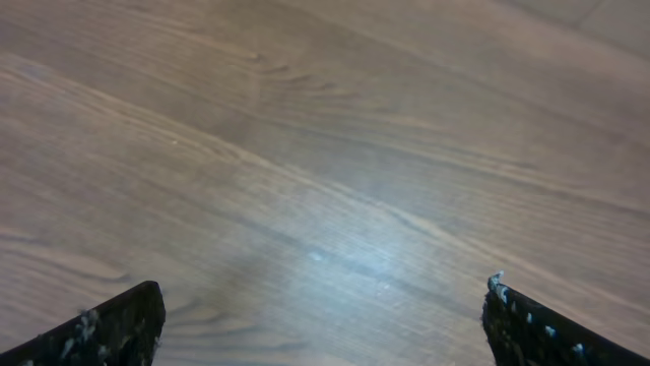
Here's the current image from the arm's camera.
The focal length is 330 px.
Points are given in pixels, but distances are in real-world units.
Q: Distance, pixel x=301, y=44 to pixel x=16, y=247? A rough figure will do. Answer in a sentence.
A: The vector from pixel x=301, y=44 to pixel x=16, y=247 has a length of 37 cm.
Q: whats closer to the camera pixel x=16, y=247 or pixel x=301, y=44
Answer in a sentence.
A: When pixel x=16, y=247 and pixel x=301, y=44 are compared by distance to the camera, the closer is pixel x=16, y=247.
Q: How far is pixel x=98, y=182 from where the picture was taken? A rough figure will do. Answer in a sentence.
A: From the lens, pixel x=98, y=182 is about 34 cm away.
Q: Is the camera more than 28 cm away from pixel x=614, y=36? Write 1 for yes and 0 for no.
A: 1
